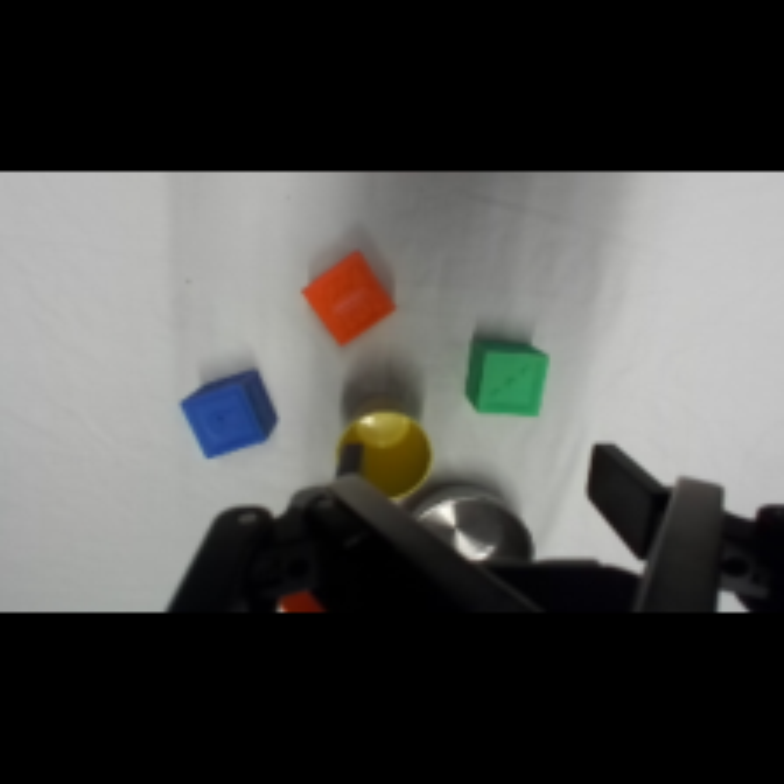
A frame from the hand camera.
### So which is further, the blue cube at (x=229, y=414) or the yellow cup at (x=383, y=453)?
the yellow cup

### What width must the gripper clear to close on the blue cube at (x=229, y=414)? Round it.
approximately 3 inches

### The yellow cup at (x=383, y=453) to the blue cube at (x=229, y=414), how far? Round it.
approximately 6 inches

